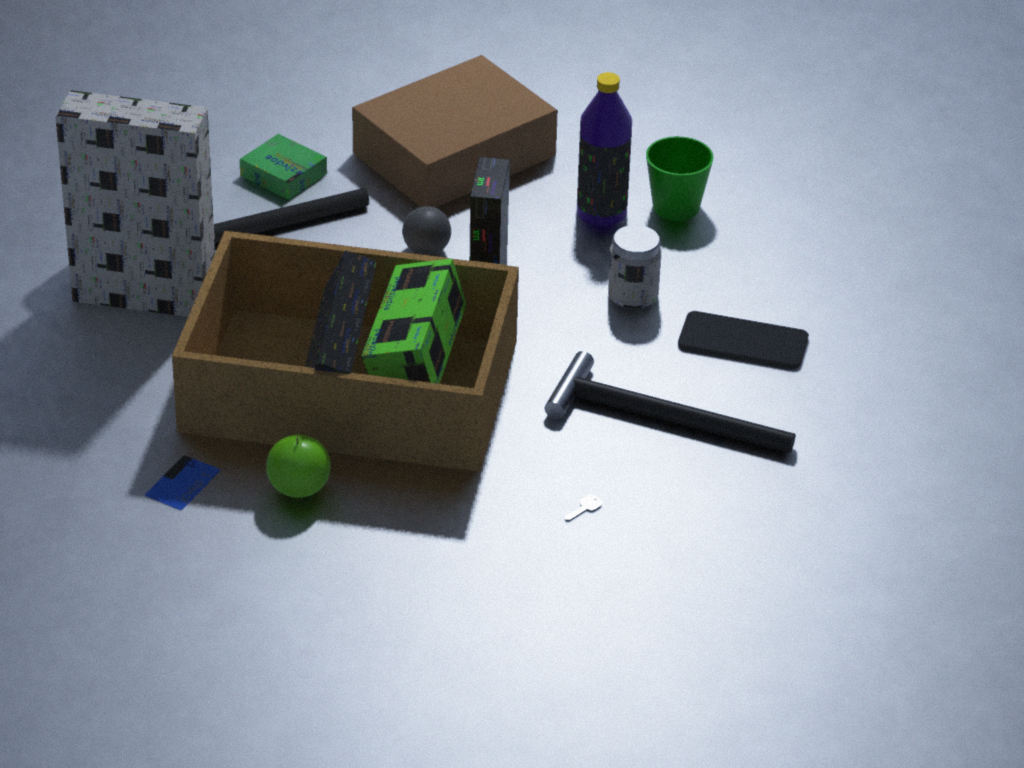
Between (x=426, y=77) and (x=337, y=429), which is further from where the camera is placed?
(x=426, y=77)

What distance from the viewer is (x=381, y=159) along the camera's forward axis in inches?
158.84

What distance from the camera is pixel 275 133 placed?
13.540 feet

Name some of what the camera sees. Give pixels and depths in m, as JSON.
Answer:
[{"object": "bottle", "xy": [604, 155], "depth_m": 3.901}, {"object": "card", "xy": [182, 482], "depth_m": 3.549}]

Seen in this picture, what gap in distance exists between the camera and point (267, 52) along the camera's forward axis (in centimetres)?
428.7

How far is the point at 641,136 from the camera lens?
4140mm

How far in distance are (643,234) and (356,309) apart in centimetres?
43.5

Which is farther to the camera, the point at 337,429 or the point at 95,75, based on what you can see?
the point at 95,75

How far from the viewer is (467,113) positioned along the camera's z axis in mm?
4038

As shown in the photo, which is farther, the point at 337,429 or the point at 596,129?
the point at 596,129

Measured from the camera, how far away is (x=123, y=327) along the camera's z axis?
12.404 feet

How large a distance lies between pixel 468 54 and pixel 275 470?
1013 mm

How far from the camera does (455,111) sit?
13.257ft

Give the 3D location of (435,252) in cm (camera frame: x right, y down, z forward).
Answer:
(-10.1, -17.4, 389.1)

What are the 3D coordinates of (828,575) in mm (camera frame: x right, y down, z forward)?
(371, 224, 3447)

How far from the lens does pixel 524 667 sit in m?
3.32

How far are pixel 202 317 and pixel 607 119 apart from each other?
24.52 inches

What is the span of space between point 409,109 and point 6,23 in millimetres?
687
